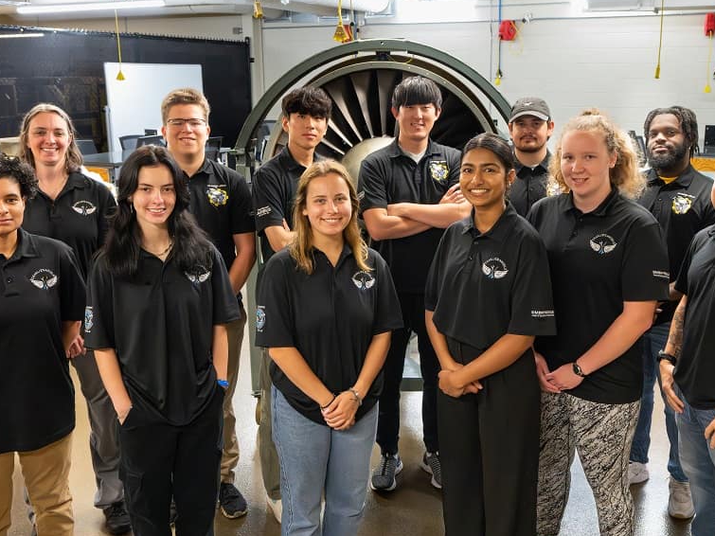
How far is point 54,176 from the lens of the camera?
2.81 metres

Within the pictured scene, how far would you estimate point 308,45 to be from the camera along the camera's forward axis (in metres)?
12.3

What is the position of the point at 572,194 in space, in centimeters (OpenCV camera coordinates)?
(66, -22, 222)

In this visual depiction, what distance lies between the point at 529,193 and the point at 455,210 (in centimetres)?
29

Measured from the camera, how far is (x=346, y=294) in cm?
224

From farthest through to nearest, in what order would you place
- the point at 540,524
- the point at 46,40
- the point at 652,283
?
the point at 46,40 > the point at 540,524 > the point at 652,283

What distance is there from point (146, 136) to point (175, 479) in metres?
6.68

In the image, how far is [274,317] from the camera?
7.30ft

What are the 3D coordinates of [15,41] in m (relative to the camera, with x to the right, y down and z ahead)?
(-3.85, -2.57, 8.69)

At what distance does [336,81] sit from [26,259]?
1924 mm

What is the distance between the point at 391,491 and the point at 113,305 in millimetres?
1650

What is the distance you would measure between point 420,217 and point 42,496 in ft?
5.20

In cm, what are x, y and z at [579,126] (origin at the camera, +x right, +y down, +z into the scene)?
(65, -42, 214)

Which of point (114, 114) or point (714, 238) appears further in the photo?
point (114, 114)

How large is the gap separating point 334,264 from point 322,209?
0.17m

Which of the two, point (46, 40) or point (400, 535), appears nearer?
point (400, 535)

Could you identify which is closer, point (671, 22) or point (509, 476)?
point (509, 476)

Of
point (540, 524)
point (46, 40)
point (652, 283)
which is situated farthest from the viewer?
point (46, 40)

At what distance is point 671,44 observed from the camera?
379 inches

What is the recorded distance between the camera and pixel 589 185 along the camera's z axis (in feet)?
6.97

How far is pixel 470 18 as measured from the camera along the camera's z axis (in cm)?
1098

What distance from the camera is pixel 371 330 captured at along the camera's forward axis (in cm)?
230

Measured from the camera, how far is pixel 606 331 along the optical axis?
83.5 inches
